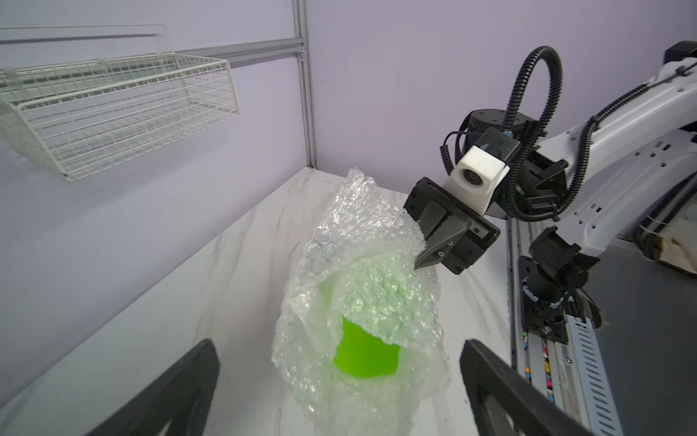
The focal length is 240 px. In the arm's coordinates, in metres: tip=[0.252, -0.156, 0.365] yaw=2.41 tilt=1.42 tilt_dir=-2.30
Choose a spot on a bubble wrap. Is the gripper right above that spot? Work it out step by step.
Bubble wrap: at (359, 234)
Spot straight below the gripper: below the image
Offset right in the image: about 0.009 m
Offset up in the image: about 0.067 m
Image right, in the arm's axes = (cos(yaw), sin(yaw)) = (cos(2.41), sin(2.41)) = (-0.744, 0.668)
Image up, in the arm's axes = (-sin(yaw), cos(yaw)) = (-0.668, -0.744)
Move = offset right * image right + offset up * image up = 0.009 * (-0.744, 0.668) + 0.067 * (-0.668, -0.744) = (-0.051, -0.044) m
Target = tip + move = (0.252, -0.156) + (-0.051, -0.044) = (0.201, -0.200) m
Length of the move = sqrt((-0.051)^2 + (-0.044)^2) = 0.067 m
Lined up (within 0.02 m)? 0.067 >= 0.02, so no
